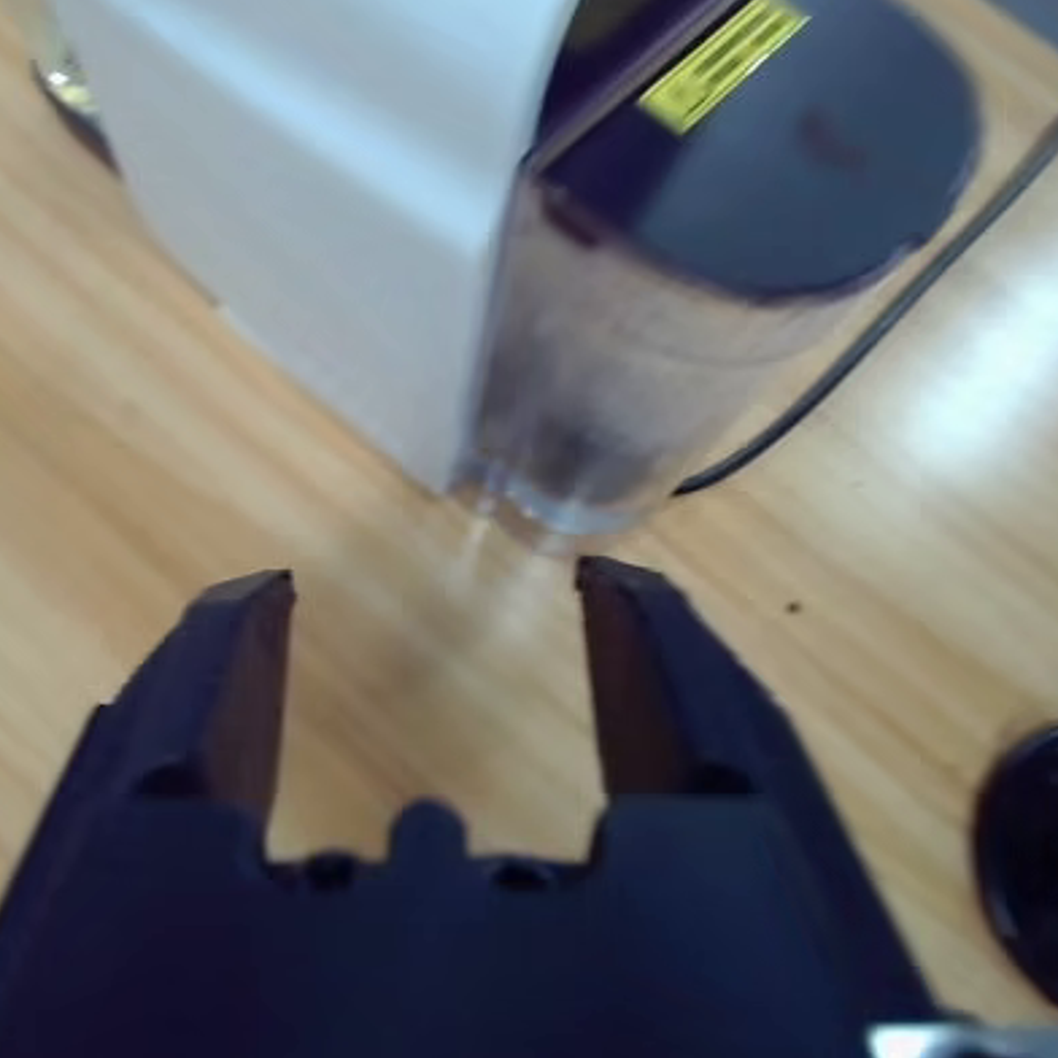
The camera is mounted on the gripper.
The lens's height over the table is 29.6 cm.
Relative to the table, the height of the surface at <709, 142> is 16.7 cm.
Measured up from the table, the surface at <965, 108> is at 16.8 cm.
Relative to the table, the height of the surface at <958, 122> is 16.8 cm.
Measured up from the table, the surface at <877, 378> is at 0.0 cm.
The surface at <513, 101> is 17.7 cm above the table.
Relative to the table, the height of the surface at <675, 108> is 16.7 cm.
